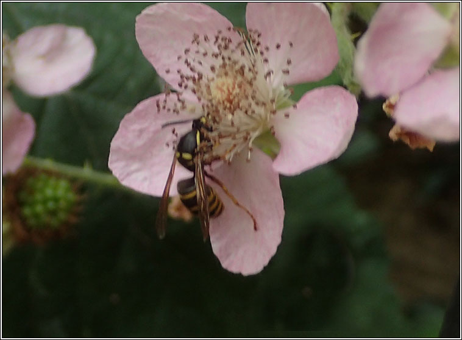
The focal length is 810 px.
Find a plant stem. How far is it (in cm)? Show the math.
Location: (75, 172)
Opposite edges: (24, 159), (135, 191)
Size in pixels = √((135 − 24)² + (191 − 159)²) = 116 px
Actual size ≈ 1.7 cm
Depth = focal length × actual size / size in pixels = 810 × 1.7 / 116 = 11.9 cm
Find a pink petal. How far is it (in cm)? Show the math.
Location: (239, 223)
Opposite edges: (242, 273), (255, 150)
Size in pixels = √((255 − 242)² + (273 − 150)²) = 124 px
Actual size ≈ 1.4 cm
Depth = focal length × actual size / size in pixels = 810 × 1.4 / 124 = 9.1 cm
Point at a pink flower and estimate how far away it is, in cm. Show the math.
Location: (236, 113)
Opposite edges: (223, 266), (247, 5)
Size in pixels = √((247 − 223)² + (266 − 5)²) = 262 px
Actual size ≈ 3.0 cm
Depth = focal length × actual size / size in pixels = 810 × 3.0 / 262 = 9.3 cm
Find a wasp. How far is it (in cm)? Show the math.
Location: (195, 183)
Opposite edges: (193, 120), (204, 240)
Size in pixels = √((204 − 193)² + (240 − 120)²) = 121 px
Actual size ≈ 1.4 cm
Depth = focal length × actual size / size in pixels = 810 × 1.4 / 121 = 9.4 cm
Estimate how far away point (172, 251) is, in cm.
13.6
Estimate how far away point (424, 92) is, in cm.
7.8
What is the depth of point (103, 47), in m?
0.131
